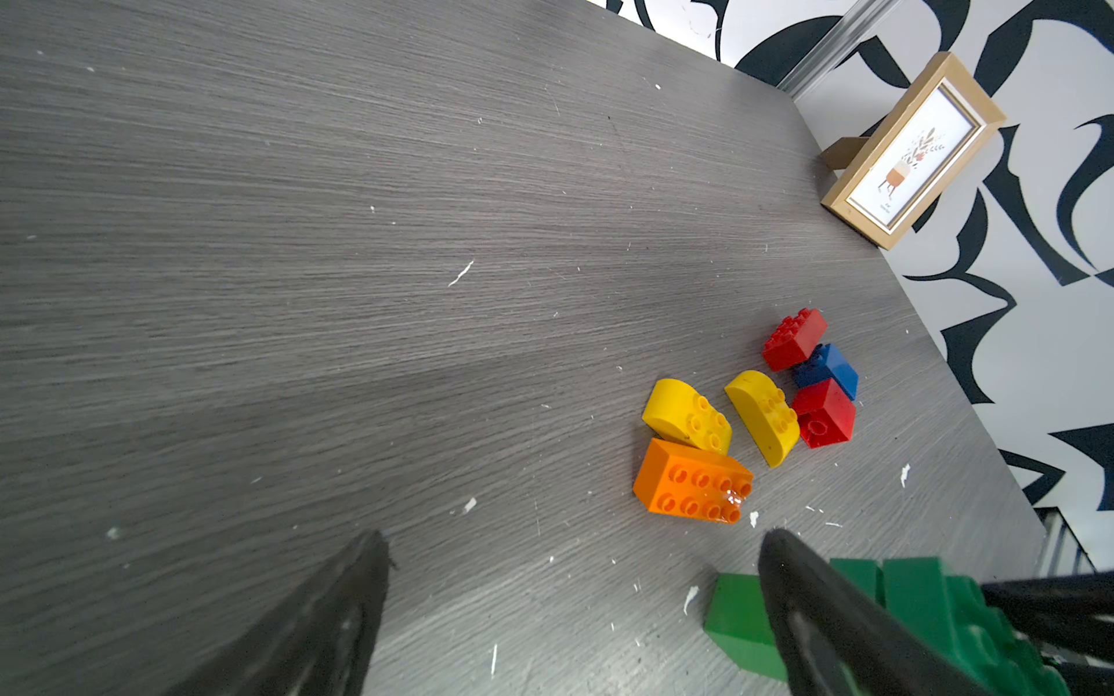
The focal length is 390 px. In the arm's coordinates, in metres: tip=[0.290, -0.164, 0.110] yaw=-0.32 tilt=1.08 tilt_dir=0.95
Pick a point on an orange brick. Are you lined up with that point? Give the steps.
Orange brick: pixel (694, 484)
Spot straight below the gripper: (462, 566)
Offset right in the image ≈ 0.113 m
Offset up in the image ≈ 0.036 m
Image right, in the arm's axes = (cos(yaw), sin(yaw)) = (cos(-0.32), sin(-0.32)) = (0.949, -0.315)
Image up, in the arm's axes = (-sin(yaw), cos(yaw)) = (0.315, 0.949)
Move = offset right × image right + offset up × image up = 0.113 × (0.949, -0.315) + 0.036 × (0.315, 0.949) = (0.119, -0.001) m
New position = tip + move = (0.290, -0.164) + (0.119, -0.001) = (0.409, -0.165) m
Distance to move = √(0.119² + (-0.001)²) = 0.119 m
Lined up (within 0.02 m)? 0.119 ≥ 0.02, so no
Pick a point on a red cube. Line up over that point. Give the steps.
Red cube: pixel (821, 404)
Spot straight below the gripper: (462, 566)
Offset right in the image ≈ 0.256 m
Offset up in the image ≈ 0.103 m
Image right, in the arm's axes = (cos(yaw), sin(yaw)) = (cos(-0.32), sin(-0.32)) = (0.949, -0.315)
Image up, in the arm's axes = (-sin(yaw), cos(yaw)) = (0.315, 0.949)
Move = offset right × image right + offset up × image up = 0.256 × (0.949, -0.315) + 0.103 × (0.315, 0.949) = (0.275, 0.017) m
New position = tip + move = (0.290, -0.164) + (0.275, 0.017) = (0.565, -0.147) m
Distance to move = √(0.275² + 0.017²) = 0.276 m
Lined up already (within 0.02 m)? 0.276 ≥ 0.02, so no
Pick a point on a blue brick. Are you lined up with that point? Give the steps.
Blue brick: pixel (825, 366)
Spot straight below the gripper: (462, 566)
Offset right in the image ≈ 0.275 m
Offset up in the image ≈ 0.136 m
Image right, in the arm's axes = (cos(yaw), sin(yaw)) = (cos(-0.32), sin(-0.32)) = (0.949, -0.315)
Image up, in the arm's axes = (-sin(yaw), cos(yaw)) = (0.315, 0.949)
Move = offset right × image right + offset up × image up = 0.275 × (0.949, -0.315) + 0.136 × (0.315, 0.949) = (0.304, 0.042) m
New position = tip + move = (0.290, -0.164) + (0.304, 0.042) = (0.594, -0.122) m
Distance to move = √(0.304² + 0.042²) = 0.307 m
Lined up (within 0.02 m)? 0.307 ≥ 0.02, so no
